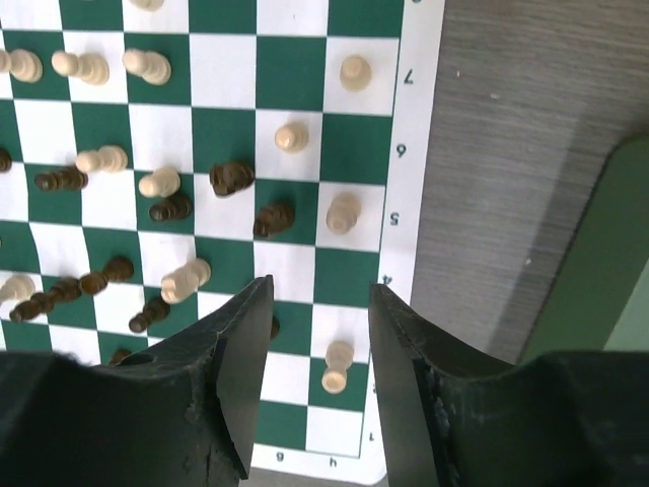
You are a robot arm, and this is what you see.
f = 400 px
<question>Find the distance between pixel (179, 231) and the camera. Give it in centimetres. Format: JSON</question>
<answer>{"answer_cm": 24.0}</answer>
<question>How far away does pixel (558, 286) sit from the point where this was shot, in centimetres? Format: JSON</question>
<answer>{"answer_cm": 21.4}</answer>
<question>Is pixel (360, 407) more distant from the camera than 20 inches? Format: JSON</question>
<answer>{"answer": false}</answer>
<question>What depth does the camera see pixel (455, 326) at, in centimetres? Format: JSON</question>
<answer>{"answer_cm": 23.5}</answer>
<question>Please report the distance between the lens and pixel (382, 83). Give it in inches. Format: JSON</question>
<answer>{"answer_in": 8.1}</answer>
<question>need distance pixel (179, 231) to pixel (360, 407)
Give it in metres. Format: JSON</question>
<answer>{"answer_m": 0.160}</answer>
